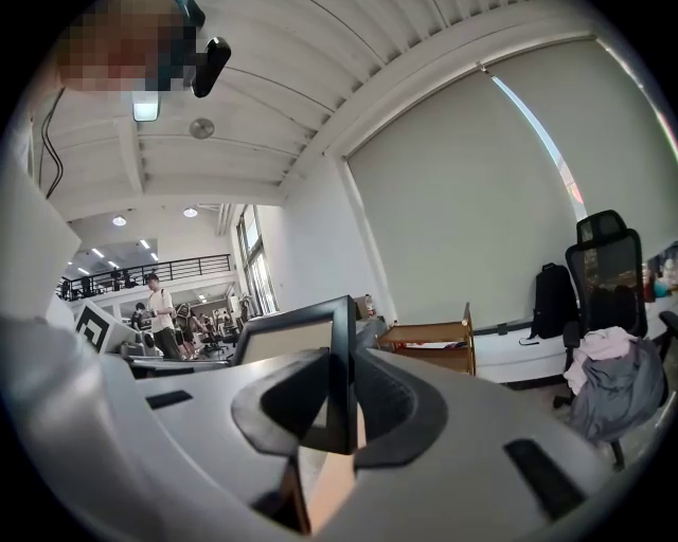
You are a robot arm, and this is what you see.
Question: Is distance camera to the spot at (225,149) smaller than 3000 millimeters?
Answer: yes

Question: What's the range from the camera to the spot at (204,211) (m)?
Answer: about 5.798 meters

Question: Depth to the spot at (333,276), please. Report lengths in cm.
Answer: about 192.2 centimeters

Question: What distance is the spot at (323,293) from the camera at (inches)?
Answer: about 83.3 inches

